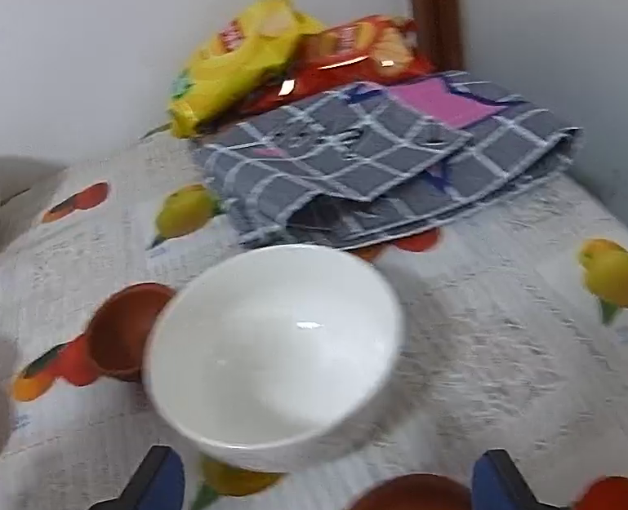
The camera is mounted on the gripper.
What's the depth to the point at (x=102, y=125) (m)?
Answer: 0.599 m.
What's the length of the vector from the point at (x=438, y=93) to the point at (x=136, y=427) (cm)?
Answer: 35.8 cm.
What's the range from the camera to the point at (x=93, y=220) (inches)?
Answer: 18.1 in.
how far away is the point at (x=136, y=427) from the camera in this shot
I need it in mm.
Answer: 275 mm.
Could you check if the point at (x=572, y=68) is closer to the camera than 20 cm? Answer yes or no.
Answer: No.
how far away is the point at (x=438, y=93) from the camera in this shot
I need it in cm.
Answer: 42.2 cm.
